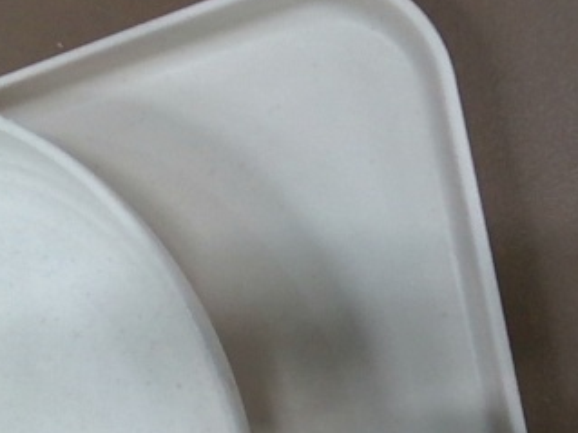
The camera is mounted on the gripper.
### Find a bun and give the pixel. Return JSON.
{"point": null}

### At which pixel can you see any tray, and how far away, in metres? Return JSON.
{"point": [334, 156], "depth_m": 0.168}

### Find a plate and give the pixel. Return JSON.
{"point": [42, 303]}

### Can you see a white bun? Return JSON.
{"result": false}

### How far from the camera would you say point 540,38 is? (in metres) Return JSON.
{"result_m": 0.154}

